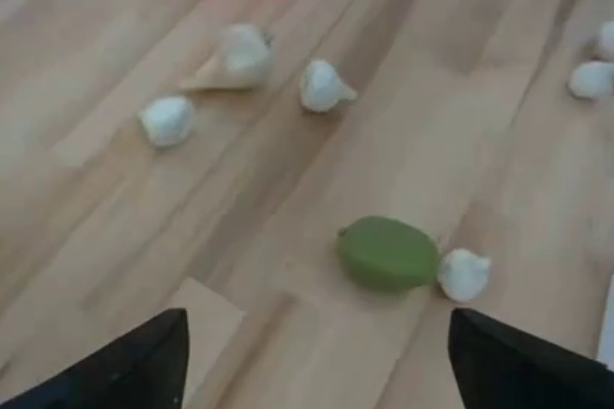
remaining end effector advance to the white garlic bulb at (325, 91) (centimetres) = 25.6
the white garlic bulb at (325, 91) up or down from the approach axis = up
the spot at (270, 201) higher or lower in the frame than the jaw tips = higher
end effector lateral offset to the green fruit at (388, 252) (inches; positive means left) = -2.0
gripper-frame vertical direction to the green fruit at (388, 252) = down
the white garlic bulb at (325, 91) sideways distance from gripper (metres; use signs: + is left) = -0.020
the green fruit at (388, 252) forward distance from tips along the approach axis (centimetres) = 16.7
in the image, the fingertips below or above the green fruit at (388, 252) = below
